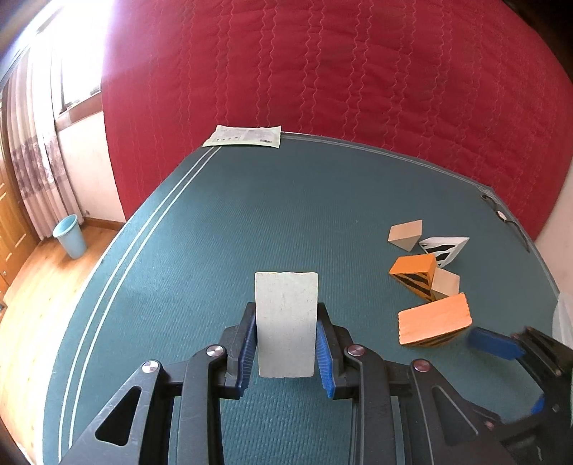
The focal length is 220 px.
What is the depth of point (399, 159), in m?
0.41
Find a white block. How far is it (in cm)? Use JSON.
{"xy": [285, 297], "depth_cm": 10.3}
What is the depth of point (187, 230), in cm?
21.1
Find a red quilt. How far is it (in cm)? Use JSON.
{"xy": [359, 67], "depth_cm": 33.2}
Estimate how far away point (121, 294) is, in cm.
15.2
